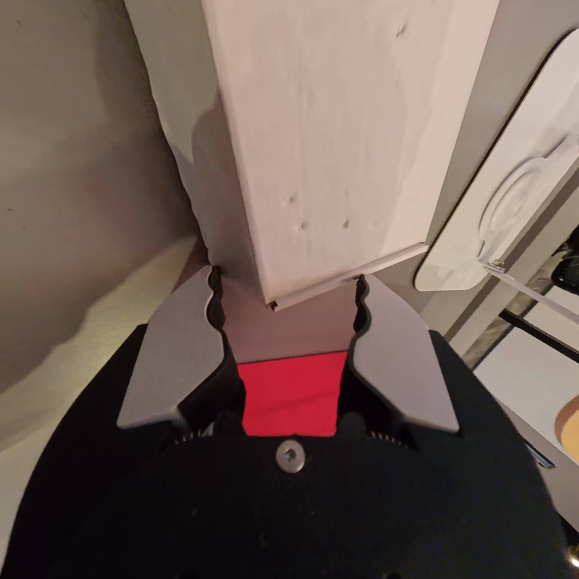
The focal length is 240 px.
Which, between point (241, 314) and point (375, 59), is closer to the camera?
point (375, 59)

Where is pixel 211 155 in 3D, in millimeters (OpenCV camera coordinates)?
(-27, -46, 84)

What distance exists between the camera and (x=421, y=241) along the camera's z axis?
14.7 cm

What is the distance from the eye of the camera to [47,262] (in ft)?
0.36

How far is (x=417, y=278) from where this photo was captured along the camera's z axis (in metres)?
0.27

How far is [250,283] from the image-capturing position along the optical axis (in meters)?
0.11

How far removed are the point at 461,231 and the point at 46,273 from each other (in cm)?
32.6

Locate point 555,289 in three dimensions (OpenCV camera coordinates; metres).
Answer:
(3.593, -0.006, 3.287)

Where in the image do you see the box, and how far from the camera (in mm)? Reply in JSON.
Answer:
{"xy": [329, 141], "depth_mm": 86}

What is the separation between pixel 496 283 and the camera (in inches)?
15.65

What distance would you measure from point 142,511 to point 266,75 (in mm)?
102

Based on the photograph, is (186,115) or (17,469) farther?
(17,469)

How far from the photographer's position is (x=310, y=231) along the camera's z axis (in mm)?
103

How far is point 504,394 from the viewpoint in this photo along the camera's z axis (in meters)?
3.73

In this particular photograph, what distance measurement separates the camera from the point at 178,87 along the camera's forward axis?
7.9 centimetres

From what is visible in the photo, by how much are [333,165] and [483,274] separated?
355mm

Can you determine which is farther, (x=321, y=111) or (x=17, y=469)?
(x=17, y=469)

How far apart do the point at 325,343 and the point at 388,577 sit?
22.5cm
